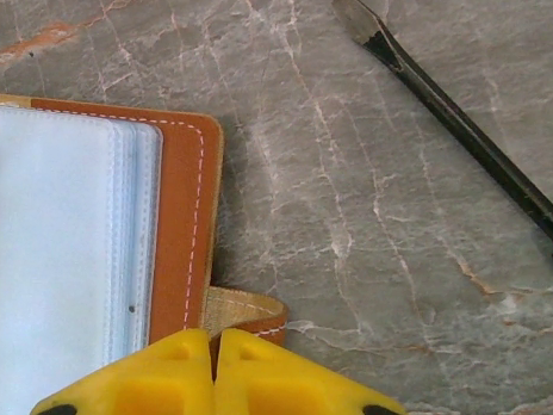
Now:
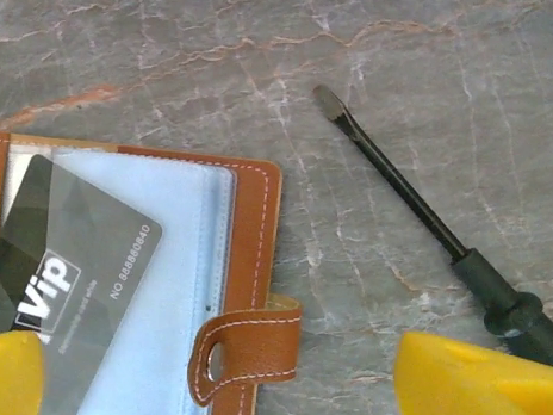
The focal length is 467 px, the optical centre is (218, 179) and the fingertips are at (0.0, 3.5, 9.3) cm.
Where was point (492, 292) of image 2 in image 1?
out of view
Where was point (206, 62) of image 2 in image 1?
out of view
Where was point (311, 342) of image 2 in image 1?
[339, 361]
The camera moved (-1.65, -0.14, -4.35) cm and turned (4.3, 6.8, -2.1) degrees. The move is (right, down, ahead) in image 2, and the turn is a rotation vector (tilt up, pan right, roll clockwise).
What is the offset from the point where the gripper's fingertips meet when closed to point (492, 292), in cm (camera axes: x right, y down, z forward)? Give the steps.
Match in image 1: out of view, so can't triangulate
Estimated depth ≈ 12.7 cm
Right of the camera ≈ 7.6 cm
Down from the camera ≈ 3.1 cm
Offset = (right, down, depth) − fingertips = (7.6, 3.1, 12.7) − (0.0, 3.5, 9.3) = (7.6, -0.4, 3.4) cm
Between the fingers? no
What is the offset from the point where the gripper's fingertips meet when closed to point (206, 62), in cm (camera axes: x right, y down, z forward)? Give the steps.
Match in image 1: out of view, so can't triangulate
Estimated depth ≈ 15.8 cm
Right of the camera = (x − centre x) × depth / focal length = (206 − 218) × 15.8 / 467 = -0.4 cm
Down from the camera = (y − centre y) × depth / focal length = (62 − 179) × 15.8 / 467 = -4.0 cm
Offset = (right, down, depth) − fingertips = (-0.4, -4.0, 15.8) − (0.0, 3.5, 9.3) = (-0.4, -7.5, 6.5) cm
Between the fingers? no
